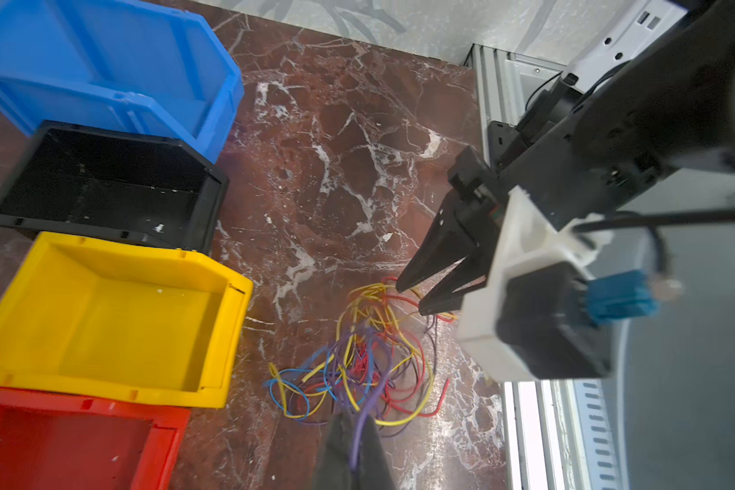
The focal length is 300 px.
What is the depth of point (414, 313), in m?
0.366
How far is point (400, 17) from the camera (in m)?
0.593
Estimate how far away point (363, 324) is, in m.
0.352
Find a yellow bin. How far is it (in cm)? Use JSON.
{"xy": [115, 320], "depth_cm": 31.3}
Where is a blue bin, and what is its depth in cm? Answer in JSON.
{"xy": [112, 64], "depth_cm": 42.1}
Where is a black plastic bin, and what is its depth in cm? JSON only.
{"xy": [132, 189], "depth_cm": 37.7}
